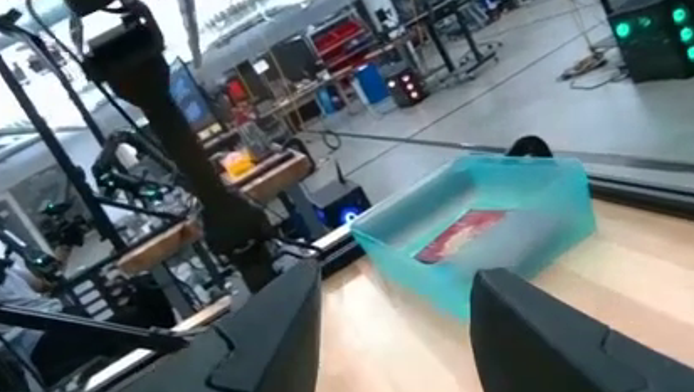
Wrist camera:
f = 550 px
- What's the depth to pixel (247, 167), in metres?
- Approx. 2.436 m.
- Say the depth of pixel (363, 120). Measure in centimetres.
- Approx. 620.5 cm.
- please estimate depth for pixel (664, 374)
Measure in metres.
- Approx. 0.063 m.
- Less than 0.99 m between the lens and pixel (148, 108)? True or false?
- True.
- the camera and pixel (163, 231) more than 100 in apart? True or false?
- False.
